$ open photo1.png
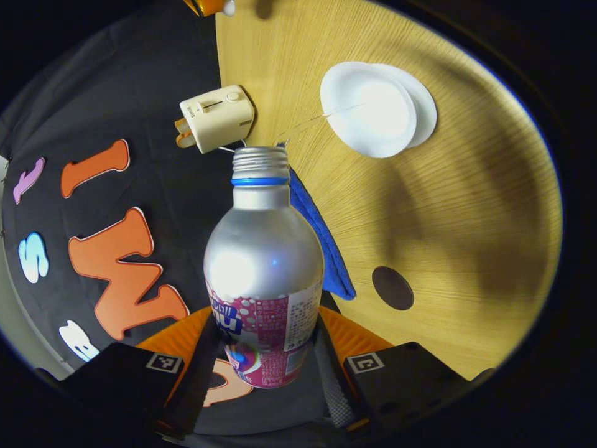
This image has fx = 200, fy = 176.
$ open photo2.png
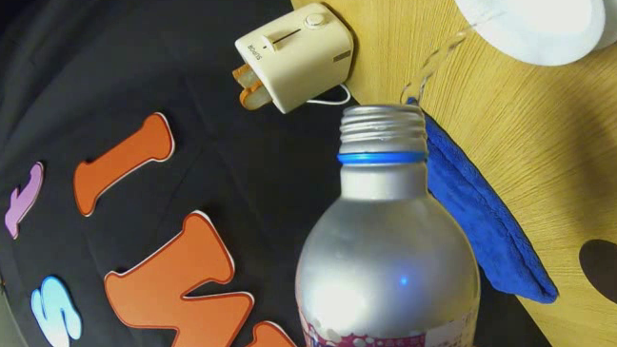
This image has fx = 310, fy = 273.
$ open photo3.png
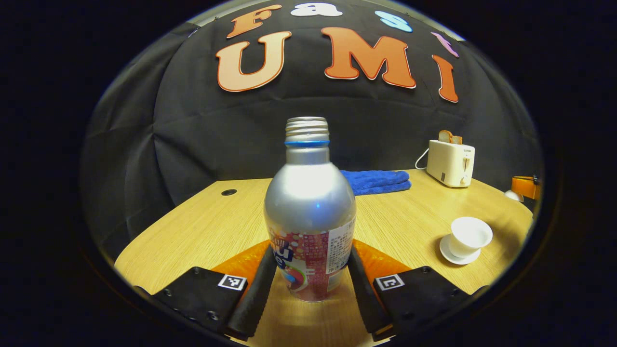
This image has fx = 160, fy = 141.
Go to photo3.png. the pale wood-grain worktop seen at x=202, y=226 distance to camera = 23.9 centimetres
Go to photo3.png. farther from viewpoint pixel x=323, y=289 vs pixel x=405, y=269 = pixel x=323, y=289
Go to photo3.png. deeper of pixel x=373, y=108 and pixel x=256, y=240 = pixel x=373, y=108
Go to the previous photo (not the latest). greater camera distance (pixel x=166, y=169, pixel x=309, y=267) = pixel x=166, y=169
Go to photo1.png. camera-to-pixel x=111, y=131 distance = 40.9 centimetres
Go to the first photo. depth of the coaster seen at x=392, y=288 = 25.0 centimetres
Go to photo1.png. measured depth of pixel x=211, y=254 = 7.9 centimetres
